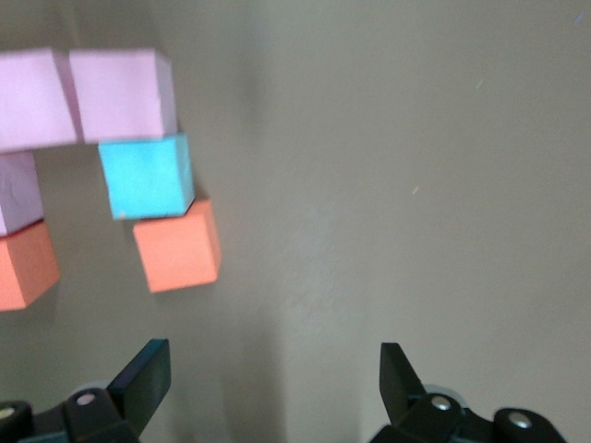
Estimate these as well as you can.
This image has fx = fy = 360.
1. Which object is closer to the gripper's fingertips, the orange block at (179, 246) or the light pink cube at (40, 114)? Format: JSON
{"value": "orange block"}
2. Tell me: left or right, which way does the light pink block at (124, 87) have to move in this photo to be in line with the gripper? Format: JSON
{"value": "right"}
3. Ignoring horizontal offset, is the light pink block at (124, 87) down or up from the orange block at (179, 246) in the frame? Format: JSON
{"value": "up"}
